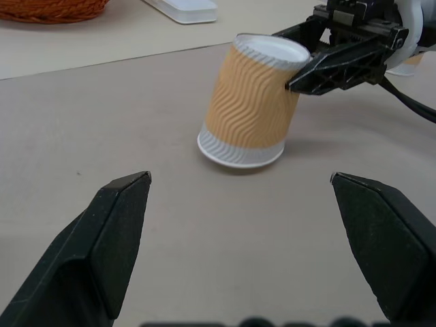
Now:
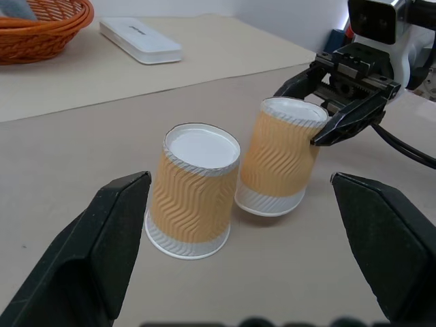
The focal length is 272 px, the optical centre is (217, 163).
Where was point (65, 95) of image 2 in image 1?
[107, 51]
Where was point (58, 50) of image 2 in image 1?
[98, 10]
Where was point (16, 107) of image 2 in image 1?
[63, 60]
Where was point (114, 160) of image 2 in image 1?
[155, 107]
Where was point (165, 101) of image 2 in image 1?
[202, 57]
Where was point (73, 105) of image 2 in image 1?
[115, 59]
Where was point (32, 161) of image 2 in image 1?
[80, 106]
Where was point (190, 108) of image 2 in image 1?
hidden
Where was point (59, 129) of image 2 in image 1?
[103, 79]
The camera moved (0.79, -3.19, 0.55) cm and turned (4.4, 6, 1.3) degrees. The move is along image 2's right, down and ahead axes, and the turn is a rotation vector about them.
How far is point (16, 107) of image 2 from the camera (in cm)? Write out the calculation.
Match in image 1: (63, 60)
Lens distortion: small
Without the rotation = (63, 60) rotated by (-4.4, -6, -1.3) degrees = (25, 81)
Shift in y = 81 − 107 = -26 px
Pixels from centre = 81 − 163 = -82 px
Depth = (focal length × move down − pixels from centre × move ahead) / shift = (272 × (-3.19) − (-82) × 0.55) / (-26) = (-867.68 − (-45.1)) / (-26) = -822.58 / (-26) = 31.6 cm
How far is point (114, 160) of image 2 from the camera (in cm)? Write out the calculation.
Match in image 1: (155, 107)
Lens distortion: small
Without the rotation = (155, 107) rotated by (-4.4, -6, -1.3) degrees = (124, 129)
Shift in y = 129 − 160 = -31 px
Pixels from centre = 129 − 163 = -34 px
Depth = (focal length × move down − pixels from centre × move ahead) / shift = (272 × (-3.19) − (-34) × 0.55) / (-31) = (-867.68 − (-18.7)) / (-31) = -848.98 / (-31) = 27.4 cm
